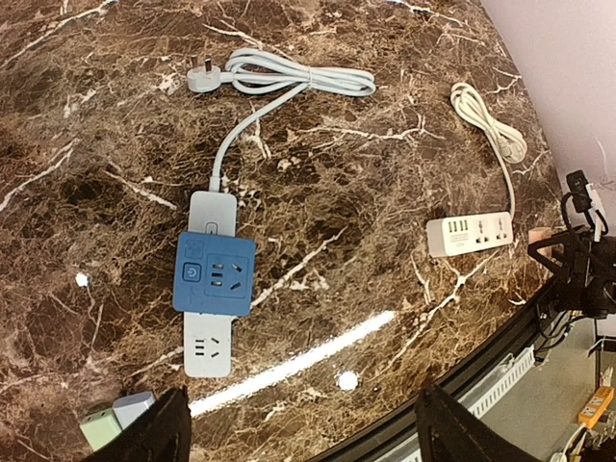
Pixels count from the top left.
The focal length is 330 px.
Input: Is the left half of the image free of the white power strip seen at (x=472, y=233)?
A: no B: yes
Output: B
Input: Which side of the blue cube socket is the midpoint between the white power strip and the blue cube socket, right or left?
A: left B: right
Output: B
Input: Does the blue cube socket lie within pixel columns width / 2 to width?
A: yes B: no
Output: B
